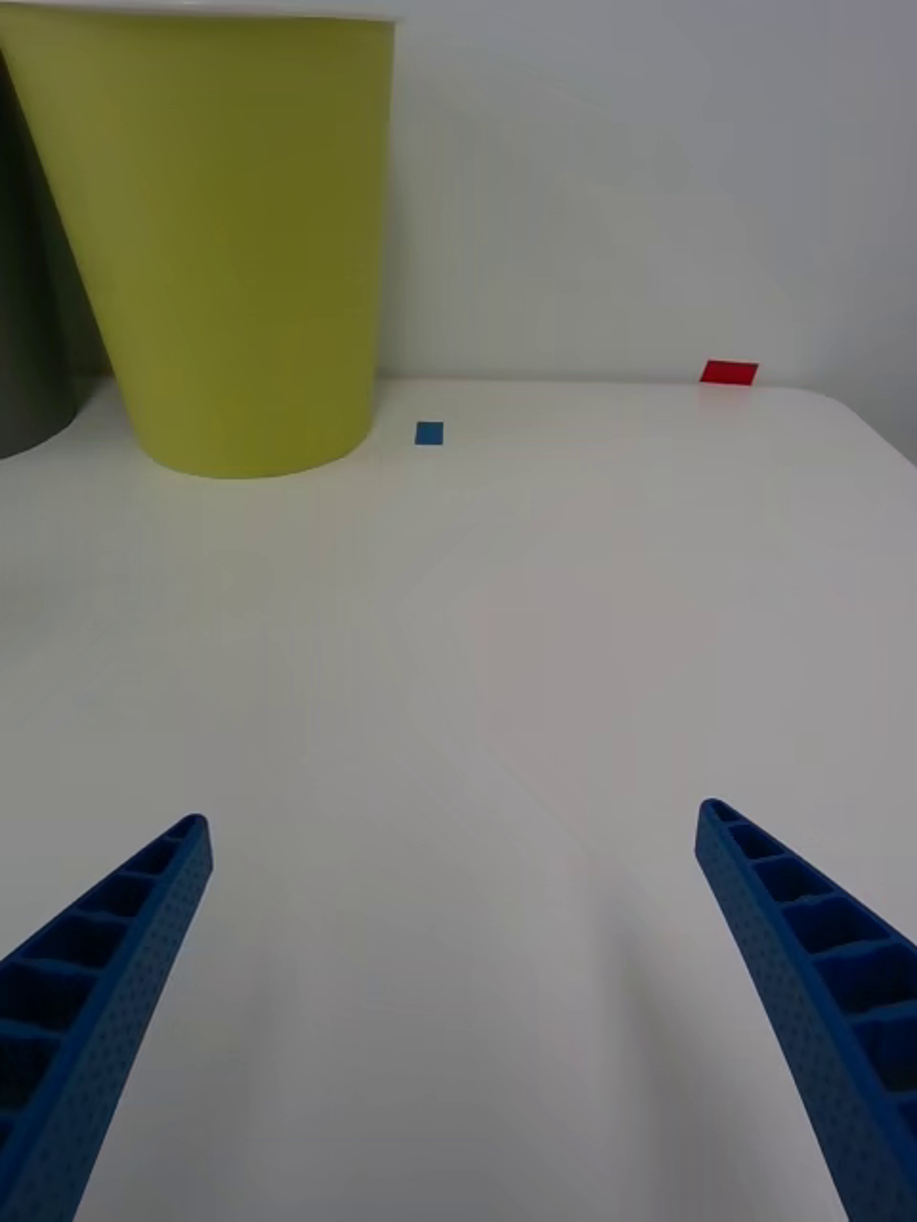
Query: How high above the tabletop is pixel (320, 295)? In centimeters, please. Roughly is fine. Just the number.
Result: 10
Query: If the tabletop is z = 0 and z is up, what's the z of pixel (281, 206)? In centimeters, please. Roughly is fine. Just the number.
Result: 15
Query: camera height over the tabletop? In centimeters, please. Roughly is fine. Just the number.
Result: 22
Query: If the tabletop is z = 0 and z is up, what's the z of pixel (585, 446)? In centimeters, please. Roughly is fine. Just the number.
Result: 0
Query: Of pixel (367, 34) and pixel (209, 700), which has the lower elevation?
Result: pixel (209, 700)
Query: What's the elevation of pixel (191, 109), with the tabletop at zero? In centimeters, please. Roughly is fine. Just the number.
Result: 19
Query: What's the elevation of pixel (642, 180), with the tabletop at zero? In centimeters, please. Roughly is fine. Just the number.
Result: 15
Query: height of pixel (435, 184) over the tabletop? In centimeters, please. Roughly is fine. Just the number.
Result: 14
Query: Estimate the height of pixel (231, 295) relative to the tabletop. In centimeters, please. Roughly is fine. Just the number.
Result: 11
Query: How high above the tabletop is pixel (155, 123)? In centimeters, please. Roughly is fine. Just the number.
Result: 18
